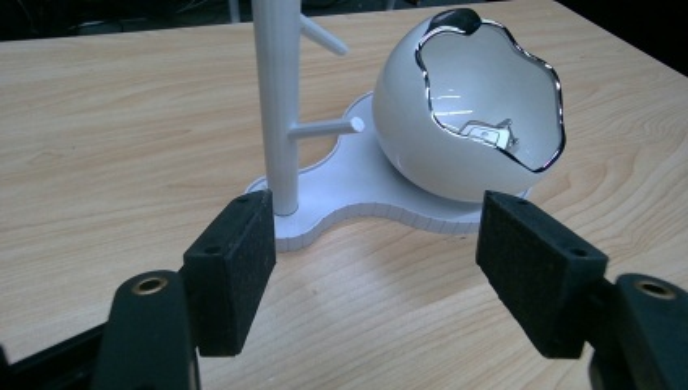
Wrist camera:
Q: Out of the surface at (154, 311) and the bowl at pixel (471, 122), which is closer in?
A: the surface at (154, 311)
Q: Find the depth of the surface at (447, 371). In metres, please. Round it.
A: 0.20 metres
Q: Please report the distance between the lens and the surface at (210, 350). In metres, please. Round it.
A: 0.07 metres
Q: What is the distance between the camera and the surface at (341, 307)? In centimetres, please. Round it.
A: 22 centimetres
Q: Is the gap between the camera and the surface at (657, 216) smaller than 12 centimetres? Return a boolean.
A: false
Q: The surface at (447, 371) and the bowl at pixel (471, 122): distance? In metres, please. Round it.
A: 0.18 metres
